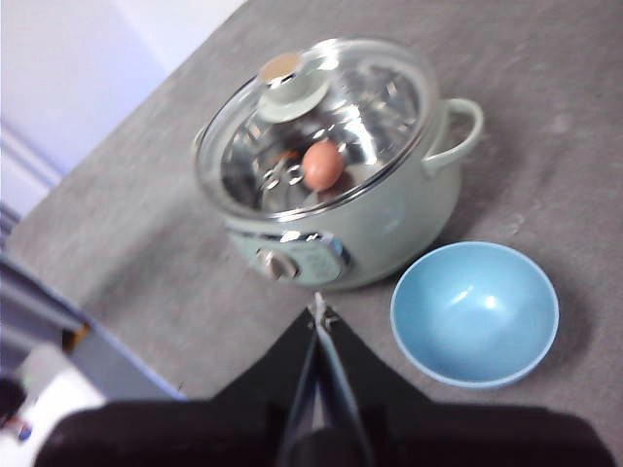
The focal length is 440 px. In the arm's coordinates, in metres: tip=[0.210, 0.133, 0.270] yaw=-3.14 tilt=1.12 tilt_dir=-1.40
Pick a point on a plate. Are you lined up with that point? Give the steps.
Plate: pixel (474, 311)
Going straight down, the gripper lands: below the image
Error right in the image ≈ 0.060 m
Error up in the image ≈ 0.130 m
Image right, in the arm's axes = (cos(yaw), sin(yaw)) = (cos(-3.14), sin(-3.14)) = (-1.000, -0.002)
Image up, in the arm's axes = (-sin(yaw), cos(yaw)) = (0.002, -1.000)
Move = error right × image right + error up × image up = 0.060 × (-1.000, -0.002) + 0.130 × (0.002, -1.000) = (-0.060, -0.130) m
Goal = tip + move = (0.210, 0.133) + (-0.060, -0.130) = (0.150, 0.003) m
Length of the move = √((-0.060)² + (-0.130)²) = 0.143 m
Lined up (within 0.02 m)? 0.143 ≥ 0.02, so no
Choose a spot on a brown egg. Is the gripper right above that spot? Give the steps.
Brown egg: pixel (321, 163)
Going straight down, the gripper lands: below the image
Error right in the image ≈ -0.053 m
Error up in the image ≈ 0.277 m
Image right, in the arm's axes = (cos(yaw), sin(yaw)) = (cos(-3.14), sin(-3.14)) = (-1.000, -0.002)
Image up, in the arm's axes = (-sin(yaw), cos(yaw)) = (0.002, -1.000)
Move = error right × image right + error up × image up = -0.053 × (-1.000, -0.002) + 0.277 × (0.002, -1.000) = (0.054, -0.277) m
Goal = tip + move = (0.210, 0.133) + (0.054, -0.277) = (0.264, -0.144) m
Length of the move = √(0.054² + (-0.277)²) = 0.282 m
Lined up (within 0.02 m)? 0.282 ≥ 0.02, so no
